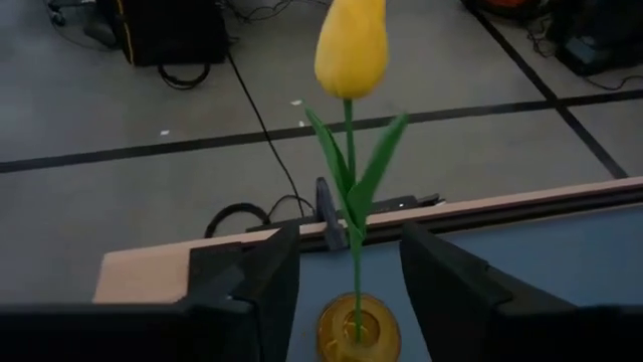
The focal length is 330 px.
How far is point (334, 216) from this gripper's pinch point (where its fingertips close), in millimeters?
278

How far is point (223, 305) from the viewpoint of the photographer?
57 mm

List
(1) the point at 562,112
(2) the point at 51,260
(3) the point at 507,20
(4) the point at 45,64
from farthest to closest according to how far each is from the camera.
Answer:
(3) the point at 507,20 > (4) the point at 45,64 > (1) the point at 562,112 > (2) the point at 51,260

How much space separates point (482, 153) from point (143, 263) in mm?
1642

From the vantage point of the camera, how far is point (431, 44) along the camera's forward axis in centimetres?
222.0

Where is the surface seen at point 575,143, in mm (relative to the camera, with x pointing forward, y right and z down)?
(1682, 1314, -214)

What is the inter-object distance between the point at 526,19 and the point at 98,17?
10.205ft

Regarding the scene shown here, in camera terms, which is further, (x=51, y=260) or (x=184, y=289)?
(x=51, y=260)

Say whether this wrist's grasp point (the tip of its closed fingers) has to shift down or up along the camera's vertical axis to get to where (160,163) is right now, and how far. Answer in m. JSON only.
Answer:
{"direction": "up", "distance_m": 0.123}

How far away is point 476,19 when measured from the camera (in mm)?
2421

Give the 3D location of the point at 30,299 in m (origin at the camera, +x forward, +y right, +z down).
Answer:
(1.201, -1.092, 0.428)

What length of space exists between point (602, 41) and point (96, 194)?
2.89 meters

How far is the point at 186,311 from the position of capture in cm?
3.6

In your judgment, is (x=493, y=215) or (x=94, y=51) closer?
(x=493, y=215)

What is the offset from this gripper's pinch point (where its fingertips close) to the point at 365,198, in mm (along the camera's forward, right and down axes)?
(56, 11, -12)

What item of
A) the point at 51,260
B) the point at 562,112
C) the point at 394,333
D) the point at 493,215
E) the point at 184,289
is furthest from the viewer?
the point at 562,112

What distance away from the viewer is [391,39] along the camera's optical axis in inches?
88.50

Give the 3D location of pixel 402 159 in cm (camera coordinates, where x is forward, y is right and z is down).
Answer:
(161.9, 39.1, -12.3)

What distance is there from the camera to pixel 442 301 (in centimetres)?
7.7

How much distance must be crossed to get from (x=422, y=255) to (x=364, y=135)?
1.65 m

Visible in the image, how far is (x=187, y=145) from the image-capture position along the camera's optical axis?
168.3cm

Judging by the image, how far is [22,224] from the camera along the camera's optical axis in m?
1.39

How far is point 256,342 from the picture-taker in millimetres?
61

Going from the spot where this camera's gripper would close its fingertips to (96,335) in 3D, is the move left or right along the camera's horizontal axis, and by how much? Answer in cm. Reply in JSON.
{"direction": "left", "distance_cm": 3.5}

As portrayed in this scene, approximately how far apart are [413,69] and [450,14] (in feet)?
2.64

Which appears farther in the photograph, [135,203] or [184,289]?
[135,203]

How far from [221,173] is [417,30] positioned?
1737mm
